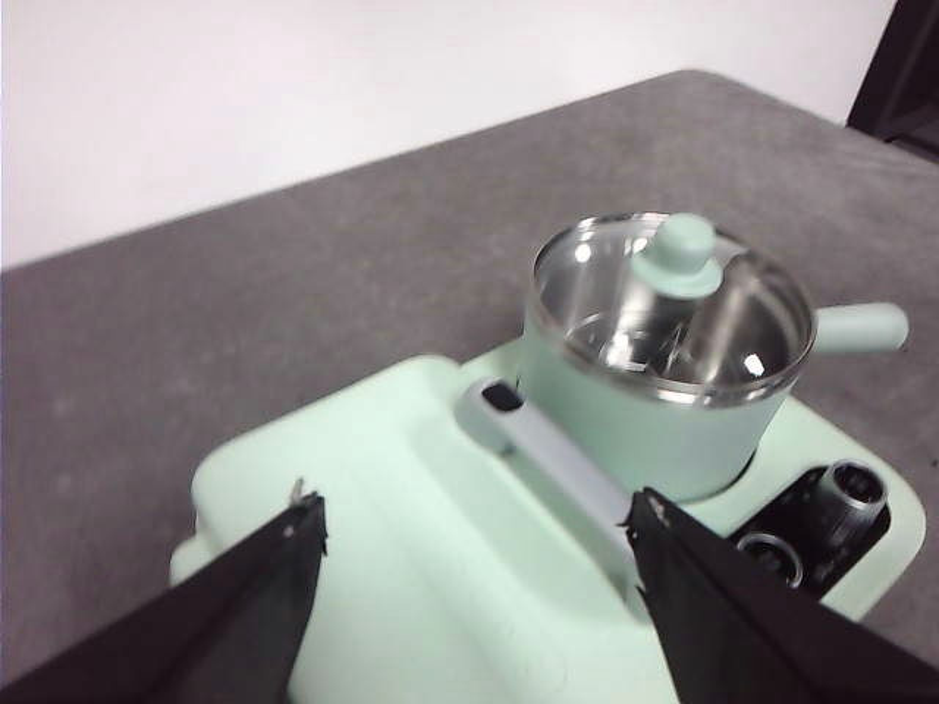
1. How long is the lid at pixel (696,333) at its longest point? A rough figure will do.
16 centimetres
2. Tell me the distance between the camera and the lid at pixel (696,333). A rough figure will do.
44 centimetres
